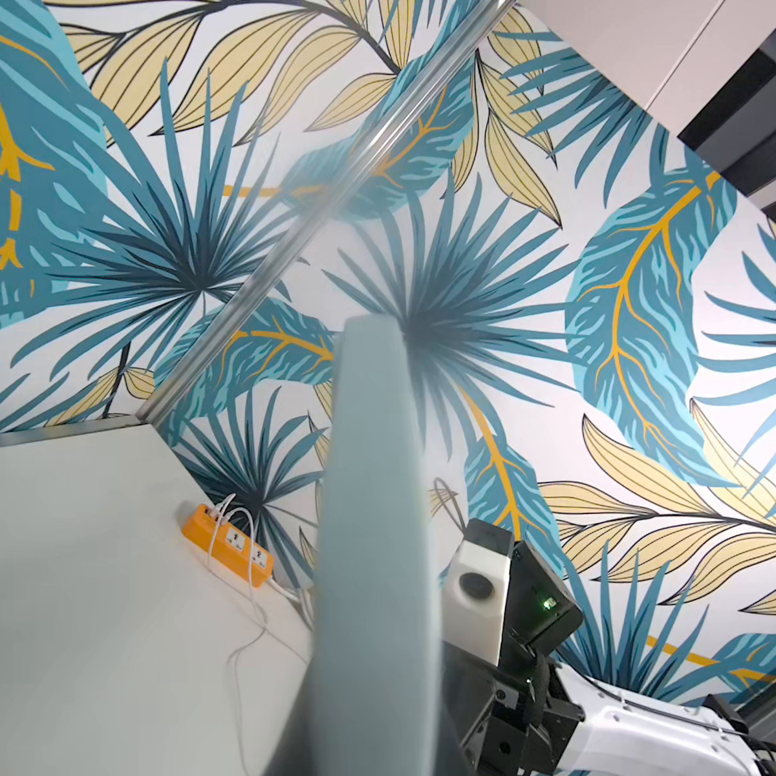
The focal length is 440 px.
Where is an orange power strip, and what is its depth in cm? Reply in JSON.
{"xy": [233, 551], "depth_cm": 70.0}
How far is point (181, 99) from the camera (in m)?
0.443
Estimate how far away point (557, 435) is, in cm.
70.9
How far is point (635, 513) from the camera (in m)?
0.690
